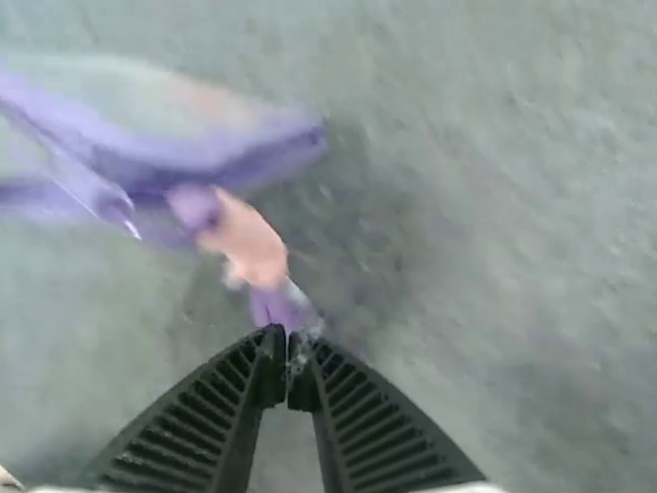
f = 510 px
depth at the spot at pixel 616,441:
24.3 centimeters
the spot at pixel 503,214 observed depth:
28.8 centimeters
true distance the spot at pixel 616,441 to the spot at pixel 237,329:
19.6 centimeters
